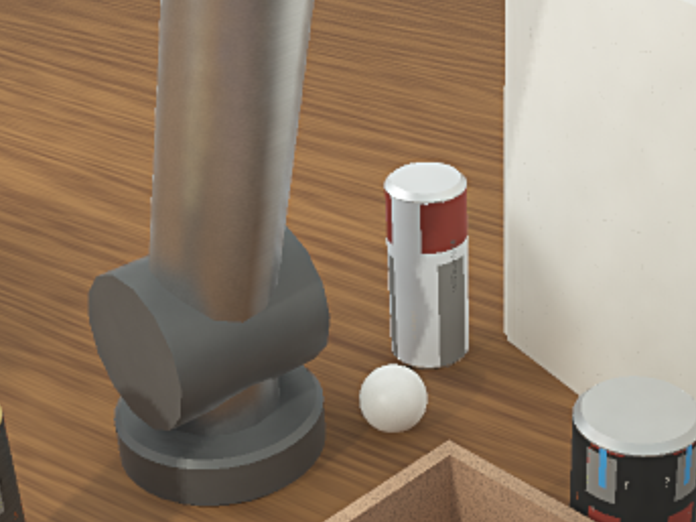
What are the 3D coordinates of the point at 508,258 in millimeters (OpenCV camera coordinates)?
(108, -1, 979)

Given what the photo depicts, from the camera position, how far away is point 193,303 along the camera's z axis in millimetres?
820

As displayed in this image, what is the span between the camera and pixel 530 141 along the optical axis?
2.997 feet

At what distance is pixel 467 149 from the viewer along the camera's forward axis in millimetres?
1278

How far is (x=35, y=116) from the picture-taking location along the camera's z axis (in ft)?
4.543

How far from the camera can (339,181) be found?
1236mm

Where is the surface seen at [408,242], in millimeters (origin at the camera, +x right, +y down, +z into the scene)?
(39, -12, 935)

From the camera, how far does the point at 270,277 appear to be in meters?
0.831

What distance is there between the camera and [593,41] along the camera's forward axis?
827 mm

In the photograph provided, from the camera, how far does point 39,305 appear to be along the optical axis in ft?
3.561

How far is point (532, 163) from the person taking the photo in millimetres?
919
